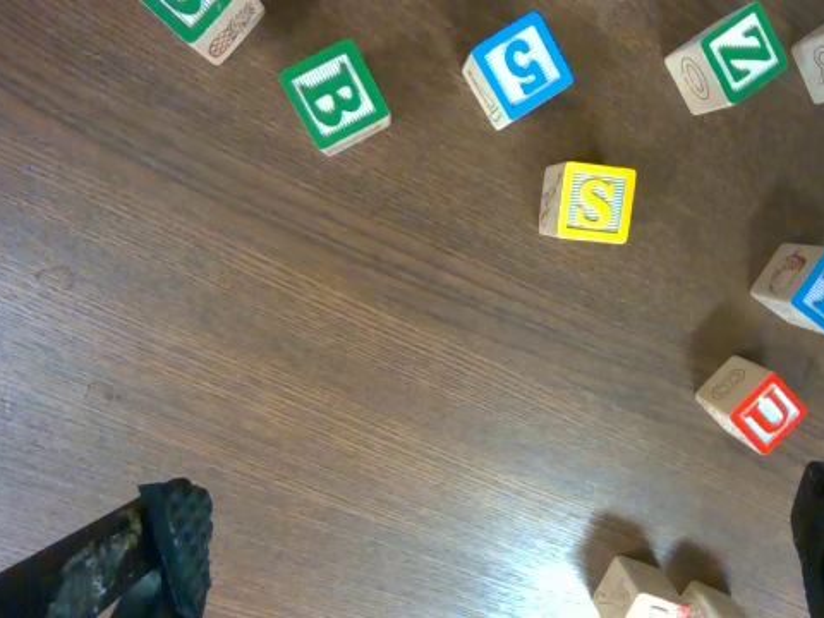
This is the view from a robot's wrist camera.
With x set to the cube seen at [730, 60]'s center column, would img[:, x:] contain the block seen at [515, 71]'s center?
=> no
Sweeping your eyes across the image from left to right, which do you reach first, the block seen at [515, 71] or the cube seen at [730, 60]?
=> the block
